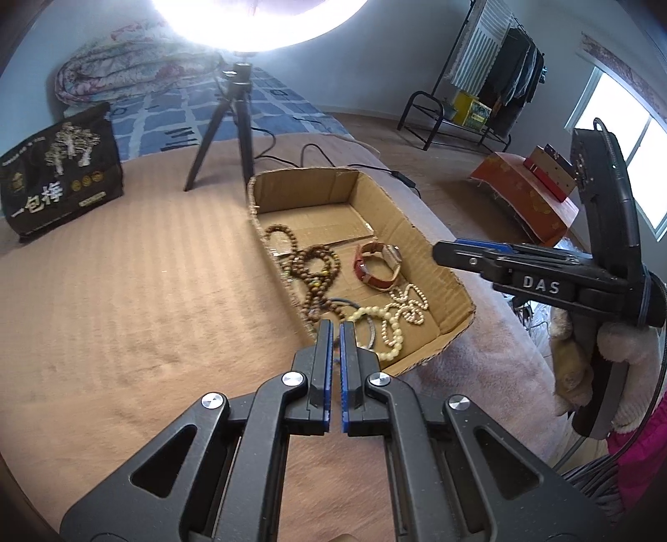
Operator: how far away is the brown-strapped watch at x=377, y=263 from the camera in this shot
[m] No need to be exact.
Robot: 0.33 m.
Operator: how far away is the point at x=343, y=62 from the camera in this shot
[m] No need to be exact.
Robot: 1.34 m.
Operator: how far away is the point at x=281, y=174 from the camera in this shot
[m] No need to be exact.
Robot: 0.30 m.
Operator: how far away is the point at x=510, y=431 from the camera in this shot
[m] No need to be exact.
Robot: 0.22 m.
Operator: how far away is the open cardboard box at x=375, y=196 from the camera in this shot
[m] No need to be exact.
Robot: 0.34 m.
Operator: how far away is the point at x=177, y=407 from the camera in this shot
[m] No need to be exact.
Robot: 0.17 m.
